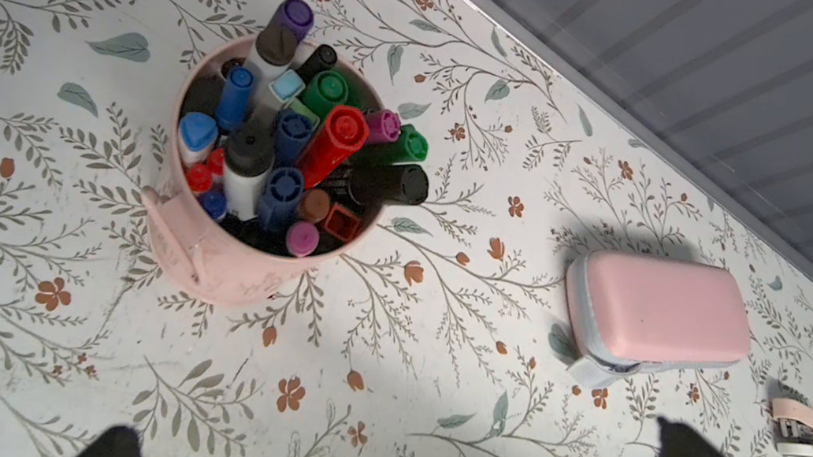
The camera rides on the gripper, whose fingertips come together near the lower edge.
Q: Looking at this frame, how far are the fingertips from the pink bucket at pixel (187, 247)?
A: About 12.8 centimetres straight-line.
